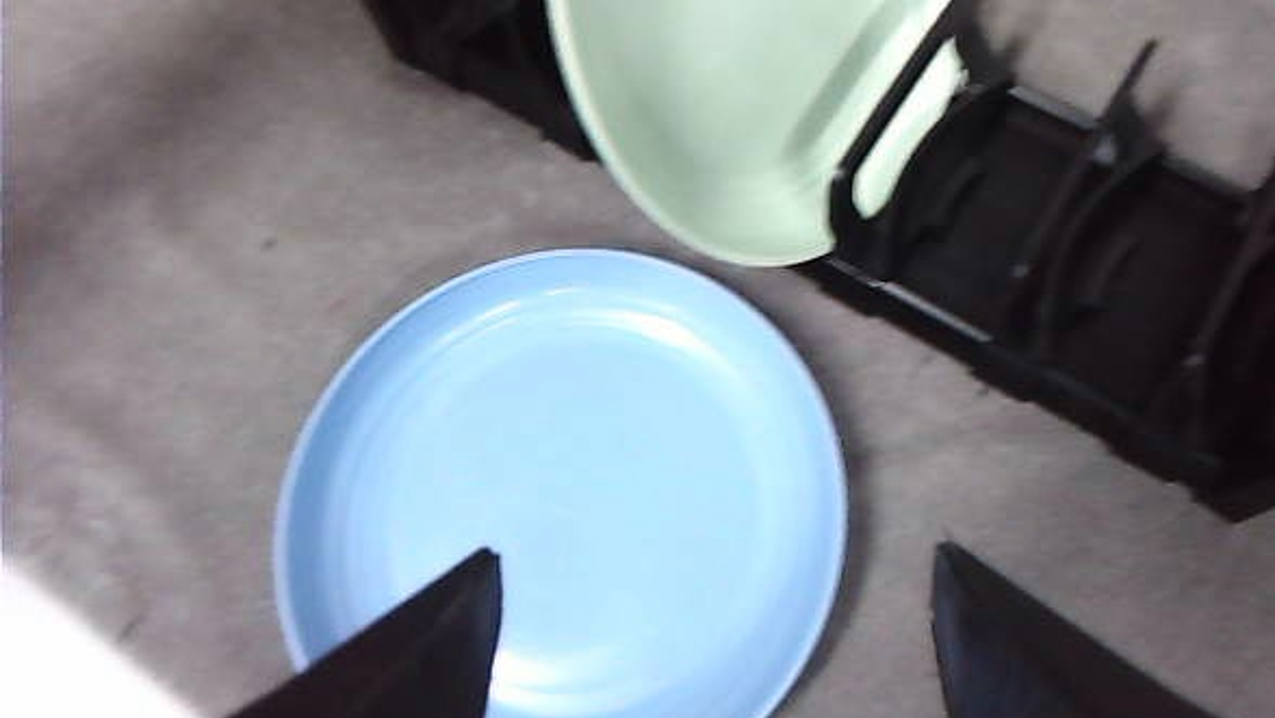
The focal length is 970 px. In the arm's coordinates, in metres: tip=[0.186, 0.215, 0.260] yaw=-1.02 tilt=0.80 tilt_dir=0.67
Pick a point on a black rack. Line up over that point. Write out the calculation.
Black rack: at (1158, 302)
Where the gripper would land: (793, 708)
Offset right in the image ≈ 0.145 m
Offset up in the image ≈ 0.147 m
Image right, in the arm's axes = (cos(yaw), sin(yaw)) = (cos(-1.02), sin(-1.02)) = (0.523, -0.852)
Image up, in the arm's axes = (-sin(yaw), cos(yaw)) = (0.852, 0.523)
Move = offset right × image right + offset up × image up = 0.145 × (0.523, -0.852) + 0.147 × (0.852, 0.523) = (0.201, -0.047) m
Goal = tip + move = (0.186, 0.215) + (0.201, -0.047) = (0.387, 0.168) m
Length of the move = √(0.201² + (-0.047)²) = 0.206 m
Lined up before the move (within 0.02 m)? 0.206 ≥ 0.02, so no
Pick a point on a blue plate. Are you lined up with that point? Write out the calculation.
Blue plate: at (586, 413)
Where the gripper would land: (793, 708)
Offset right in the image ≈ -0.076 m
Offset up in the image ≈ 0.106 m
Image right, in the arm's axes = (cos(yaw), sin(yaw)) = (cos(-1.02), sin(-1.02)) = (0.523, -0.852)
Image up, in the arm's axes = (-sin(yaw), cos(yaw)) = (0.852, 0.523)
Move = offset right × image right + offset up × image up = -0.076 × (0.523, -0.852) + 0.106 × (0.852, 0.523) = (0.051, 0.120) m
Goal = tip + move = (0.186, 0.215) + (0.051, 0.120) = (0.237, 0.335) m
Length of the move = √(0.051² + 0.120²) = 0.130 m
Lined up (within 0.02 m)? 0.130 ≥ 0.02, so no
